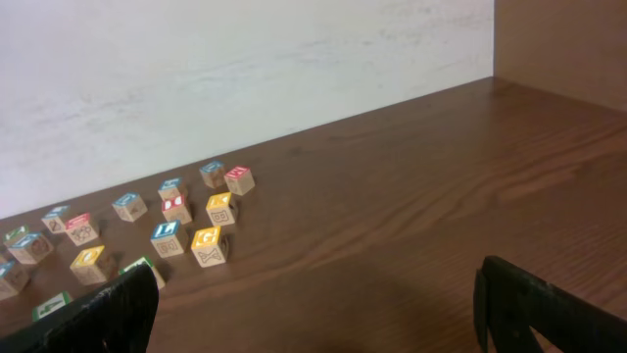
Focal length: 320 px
How far across, left or right, is the cube at (168, 238) from the jaws? No need to be exact.
167 mm left
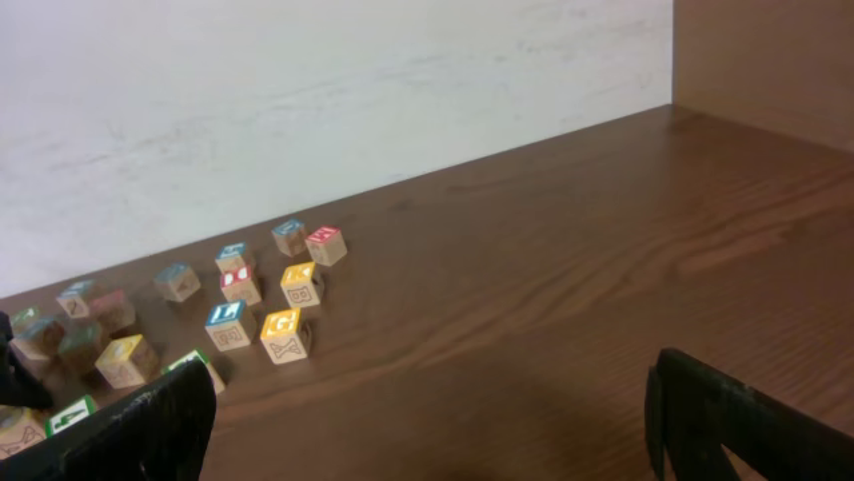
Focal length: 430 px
How far across, left or right, is the cube at (230, 326) from the jaws? No need to be exact.
167 mm left
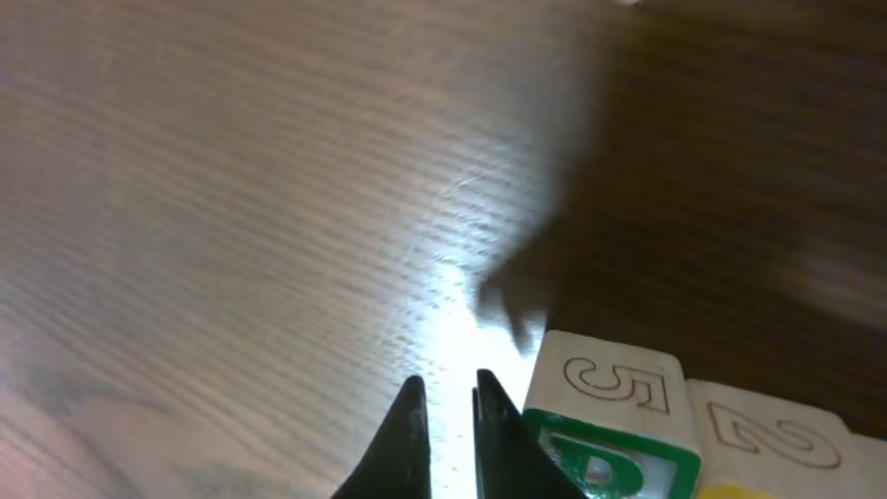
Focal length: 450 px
How far across, left or right, is the cube at (607, 415) from the jaws? No need to be exact.
30 mm right
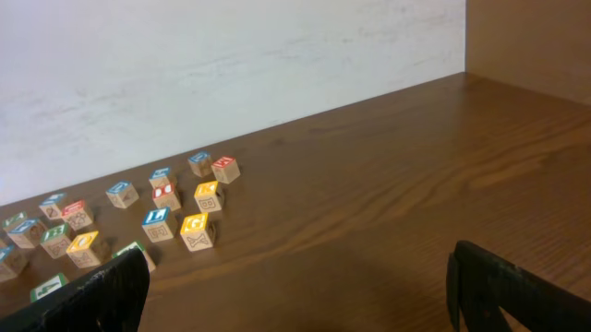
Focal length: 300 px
How far across, left or right, is the cube at (159, 224) from the jaws? No need to be exact.
167 mm left
